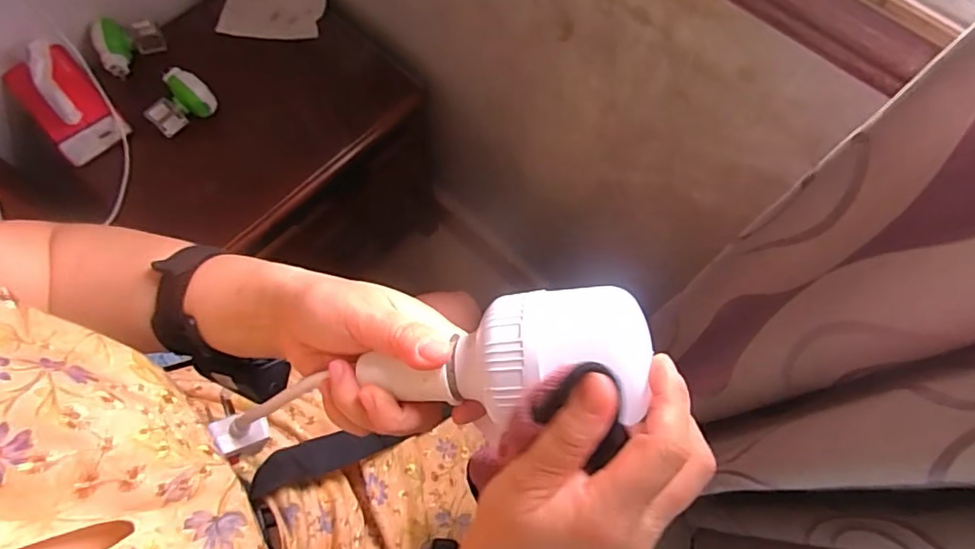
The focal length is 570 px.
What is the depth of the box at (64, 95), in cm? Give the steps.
Edge pixels: (28, 45), (113, 145)
True size ~ 17.4 cm
Apparent size = sqrt((113 - 28)**2 + (145 - 45)**2) = 131 px
Depth = focal length * true size / apparent size = 570 * 17.4 / 131 = 75.7 cm
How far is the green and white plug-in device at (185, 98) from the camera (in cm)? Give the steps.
Edge pixels: (202, 80), (156, 128)
True size ~ 9.1 cm
Apparent size = sqrt((202 - 156)**2 + (128 - 80)**2) = 66 px
Depth = focal length * true size / apparent size = 570 * 9.1 / 66 = 78.6 cm
